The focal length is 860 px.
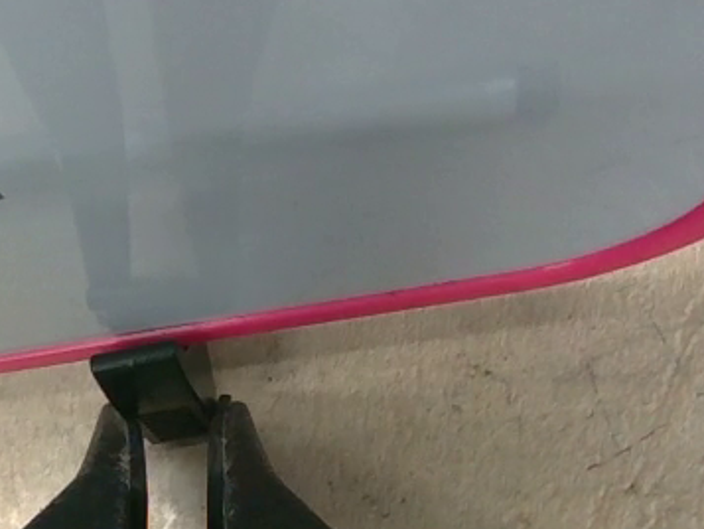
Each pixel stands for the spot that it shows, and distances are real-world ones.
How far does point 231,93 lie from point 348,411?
8.2 cm

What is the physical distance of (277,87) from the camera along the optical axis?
0.263 feet

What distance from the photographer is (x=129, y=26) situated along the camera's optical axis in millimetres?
69

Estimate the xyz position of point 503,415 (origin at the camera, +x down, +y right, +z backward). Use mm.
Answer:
(25, 24, -147)

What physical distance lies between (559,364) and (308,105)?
79 millimetres

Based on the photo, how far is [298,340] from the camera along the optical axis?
14.9 centimetres

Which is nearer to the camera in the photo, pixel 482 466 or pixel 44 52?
pixel 44 52

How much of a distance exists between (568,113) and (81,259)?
5.8 centimetres

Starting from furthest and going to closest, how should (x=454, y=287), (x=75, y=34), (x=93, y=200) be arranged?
1. (x=454, y=287)
2. (x=93, y=200)
3. (x=75, y=34)

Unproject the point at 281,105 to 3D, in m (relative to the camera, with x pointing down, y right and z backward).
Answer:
(-0.015, -0.007, -0.082)

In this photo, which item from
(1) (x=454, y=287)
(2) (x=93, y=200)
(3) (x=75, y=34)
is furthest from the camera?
(1) (x=454, y=287)

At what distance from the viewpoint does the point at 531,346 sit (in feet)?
0.479

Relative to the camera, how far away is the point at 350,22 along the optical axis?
0.244 ft

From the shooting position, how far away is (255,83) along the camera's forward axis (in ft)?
0.258

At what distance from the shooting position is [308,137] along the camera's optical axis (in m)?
0.089

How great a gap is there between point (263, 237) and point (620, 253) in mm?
48

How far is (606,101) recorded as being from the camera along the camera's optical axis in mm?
92

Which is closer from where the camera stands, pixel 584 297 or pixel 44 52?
pixel 44 52

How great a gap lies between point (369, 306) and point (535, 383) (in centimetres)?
3.4

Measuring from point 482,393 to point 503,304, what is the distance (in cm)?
1.5

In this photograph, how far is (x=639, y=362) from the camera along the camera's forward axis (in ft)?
0.476

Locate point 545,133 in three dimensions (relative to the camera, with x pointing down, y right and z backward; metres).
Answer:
(-0.013, 0.019, -0.095)

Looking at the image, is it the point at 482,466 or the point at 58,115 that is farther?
the point at 482,466
